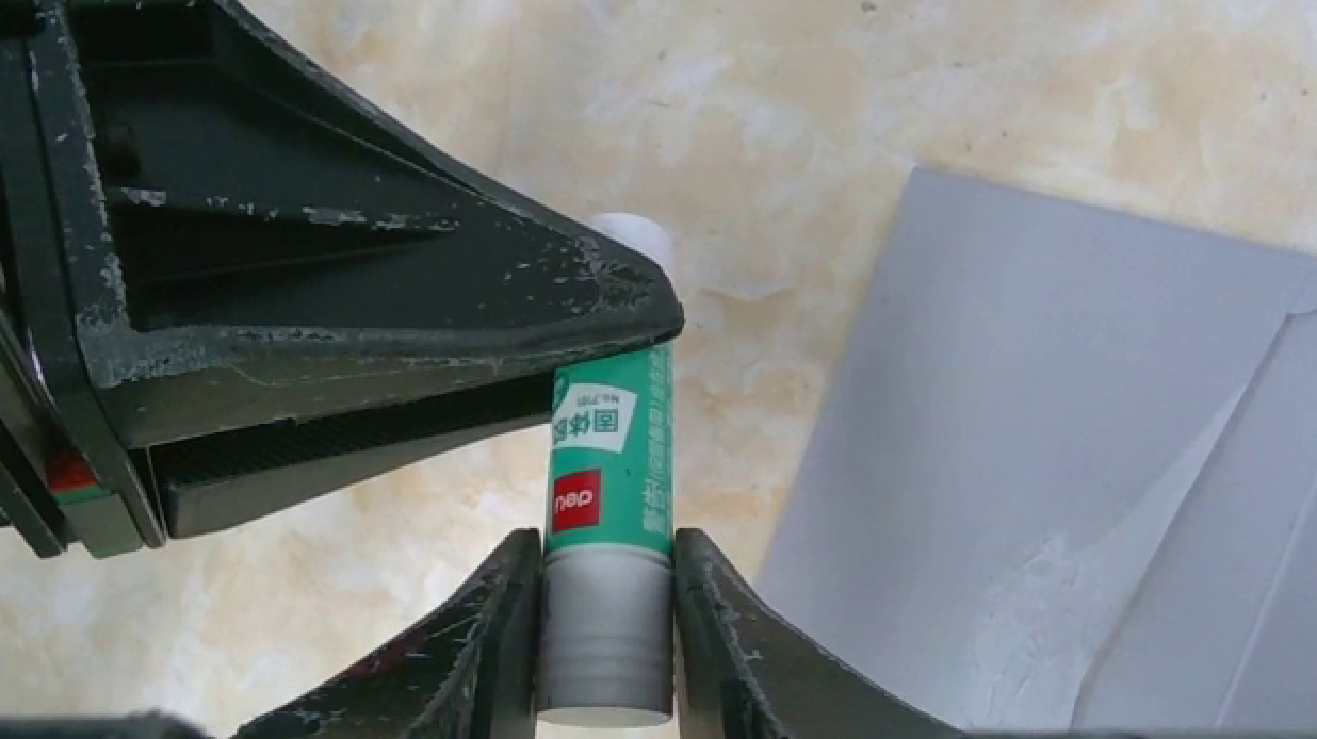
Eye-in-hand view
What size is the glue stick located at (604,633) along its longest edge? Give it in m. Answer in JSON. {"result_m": 0.053}
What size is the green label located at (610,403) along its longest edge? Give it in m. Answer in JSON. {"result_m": 0.028}
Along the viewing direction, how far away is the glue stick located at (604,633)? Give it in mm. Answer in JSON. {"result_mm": 127}
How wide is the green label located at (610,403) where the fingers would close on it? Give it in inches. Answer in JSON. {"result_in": 0.7}
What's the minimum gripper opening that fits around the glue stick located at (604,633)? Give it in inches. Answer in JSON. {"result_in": 0.7}
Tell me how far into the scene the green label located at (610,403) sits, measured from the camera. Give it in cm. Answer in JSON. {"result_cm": 13.9}
